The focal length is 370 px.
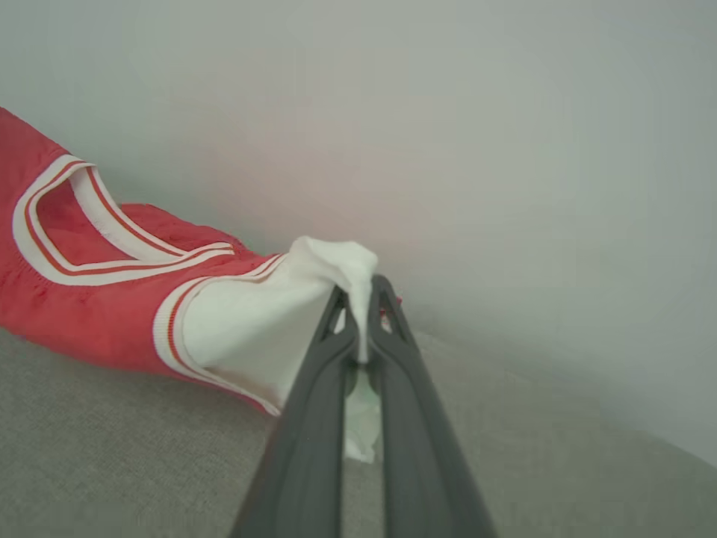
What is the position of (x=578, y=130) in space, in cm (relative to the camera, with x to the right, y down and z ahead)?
(19.9, -12.6, 32.5)

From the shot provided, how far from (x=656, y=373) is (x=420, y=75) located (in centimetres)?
44.4

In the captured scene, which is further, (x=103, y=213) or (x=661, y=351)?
(x=661, y=351)

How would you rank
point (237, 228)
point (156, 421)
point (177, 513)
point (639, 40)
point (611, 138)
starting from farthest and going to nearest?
point (237, 228)
point (611, 138)
point (639, 40)
point (156, 421)
point (177, 513)

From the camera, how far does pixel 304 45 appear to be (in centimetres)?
36.9

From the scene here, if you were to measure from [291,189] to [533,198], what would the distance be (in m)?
0.290

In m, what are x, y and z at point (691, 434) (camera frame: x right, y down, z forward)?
(0.439, 0.219, 0.462)

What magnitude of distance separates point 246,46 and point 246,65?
0.063 feet

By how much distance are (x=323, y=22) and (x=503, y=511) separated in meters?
0.435

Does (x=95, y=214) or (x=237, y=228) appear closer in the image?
(x=95, y=214)

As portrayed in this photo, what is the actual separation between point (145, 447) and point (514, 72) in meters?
0.402

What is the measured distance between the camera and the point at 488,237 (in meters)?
0.415

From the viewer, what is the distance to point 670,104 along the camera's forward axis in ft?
0.949

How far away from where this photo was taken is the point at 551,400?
317 mm

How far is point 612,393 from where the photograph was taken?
1.550 ft

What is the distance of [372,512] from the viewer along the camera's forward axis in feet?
0.715

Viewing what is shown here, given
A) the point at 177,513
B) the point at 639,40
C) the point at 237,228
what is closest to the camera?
the point at 177,513

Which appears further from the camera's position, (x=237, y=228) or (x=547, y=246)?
(x=237, y=228)

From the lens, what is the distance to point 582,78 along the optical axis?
0.302 m

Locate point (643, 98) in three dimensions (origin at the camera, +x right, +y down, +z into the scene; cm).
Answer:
(23.8, -14.3, 29.4)

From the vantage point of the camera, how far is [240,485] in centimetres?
21.3

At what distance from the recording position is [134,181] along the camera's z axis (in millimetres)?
580

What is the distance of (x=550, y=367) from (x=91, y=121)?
2.491 ft
